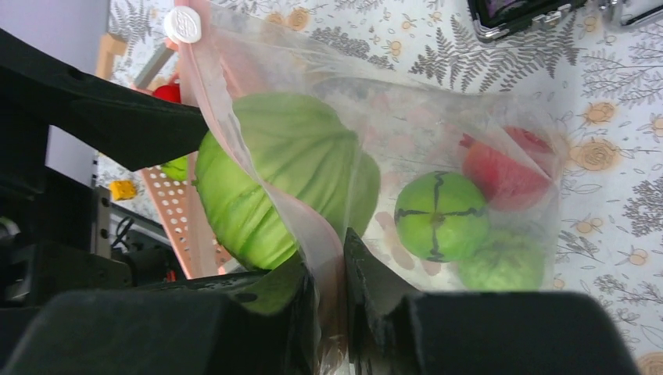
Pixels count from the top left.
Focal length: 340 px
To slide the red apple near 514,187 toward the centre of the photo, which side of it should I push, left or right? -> right
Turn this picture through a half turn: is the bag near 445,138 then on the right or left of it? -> left
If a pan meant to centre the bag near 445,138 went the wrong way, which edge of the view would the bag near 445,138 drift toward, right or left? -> right
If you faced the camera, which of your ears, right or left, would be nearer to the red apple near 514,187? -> left
